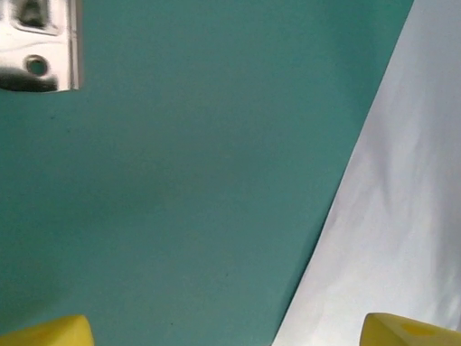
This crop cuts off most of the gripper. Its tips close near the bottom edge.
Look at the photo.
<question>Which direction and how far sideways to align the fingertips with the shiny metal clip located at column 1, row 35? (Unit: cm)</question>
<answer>5.3 cm left</answer>
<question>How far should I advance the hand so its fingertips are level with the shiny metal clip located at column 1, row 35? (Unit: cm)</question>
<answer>2.1 cm</answer>
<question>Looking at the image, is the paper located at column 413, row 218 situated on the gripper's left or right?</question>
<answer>Right</answer>
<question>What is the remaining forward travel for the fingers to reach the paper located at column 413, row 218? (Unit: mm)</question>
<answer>116 mm</answer>
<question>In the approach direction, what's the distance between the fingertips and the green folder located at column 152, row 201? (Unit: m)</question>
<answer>0.033 m</answer>
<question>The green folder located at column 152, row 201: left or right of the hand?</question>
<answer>Left</answer>
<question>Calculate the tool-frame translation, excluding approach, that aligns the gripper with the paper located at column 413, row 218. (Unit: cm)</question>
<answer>11.3 cm right / 2.9 cm down</answer>
